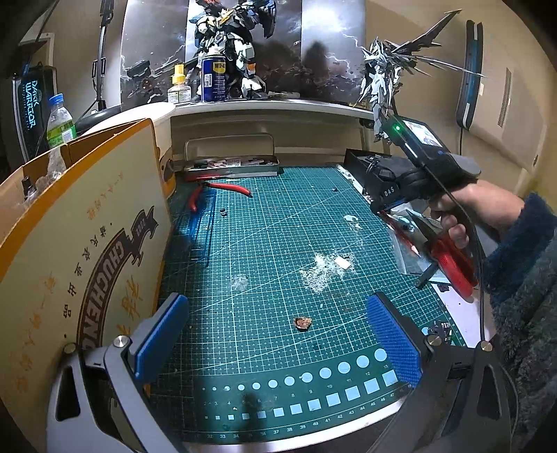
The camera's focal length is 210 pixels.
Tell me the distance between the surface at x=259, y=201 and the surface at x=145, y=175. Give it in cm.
~18.5 centimetres

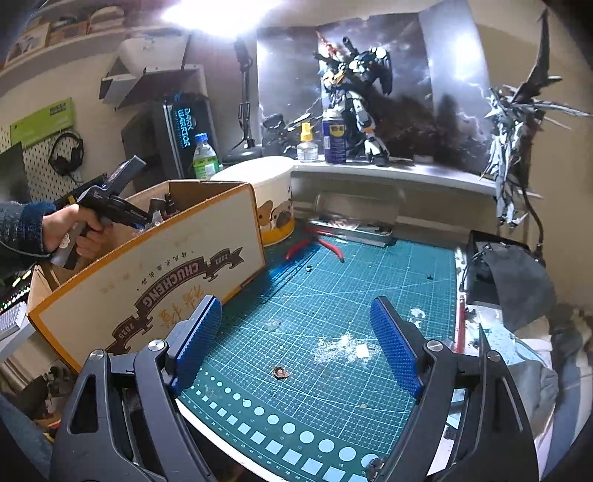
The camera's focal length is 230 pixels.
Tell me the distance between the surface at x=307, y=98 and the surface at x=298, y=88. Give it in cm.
~3.8 centimetres

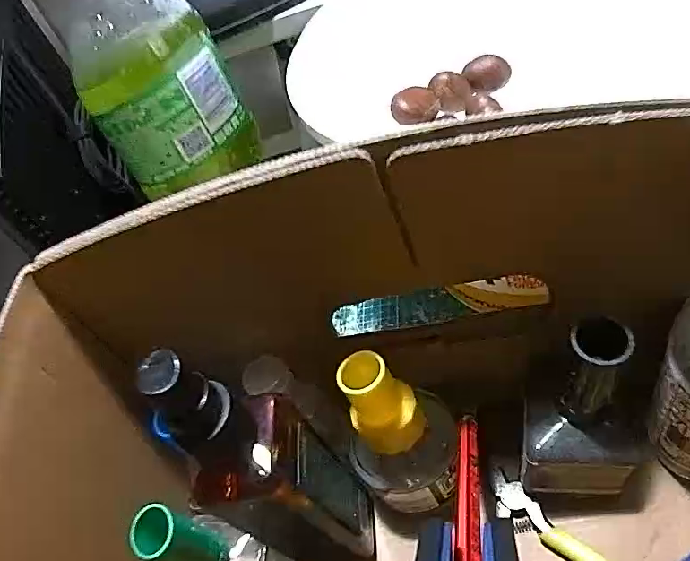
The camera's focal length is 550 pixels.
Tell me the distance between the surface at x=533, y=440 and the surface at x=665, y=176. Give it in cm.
~10.5 centimetres

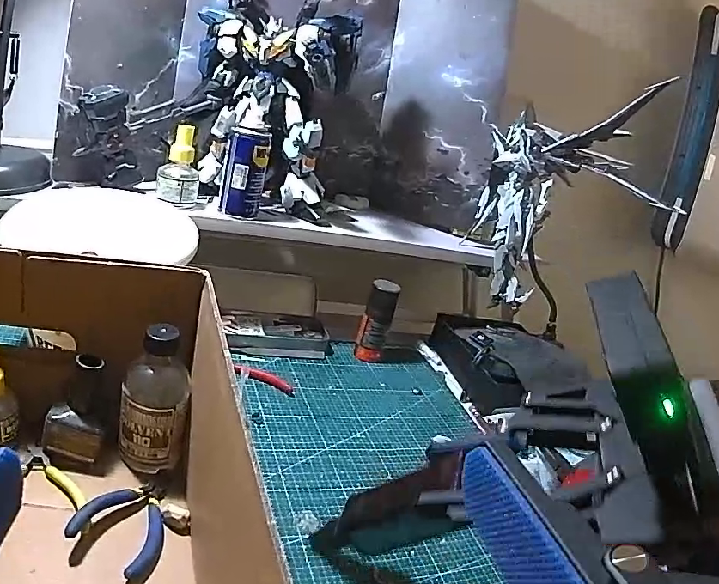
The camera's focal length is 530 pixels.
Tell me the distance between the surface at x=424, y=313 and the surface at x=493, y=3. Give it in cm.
~43.9 centimetres

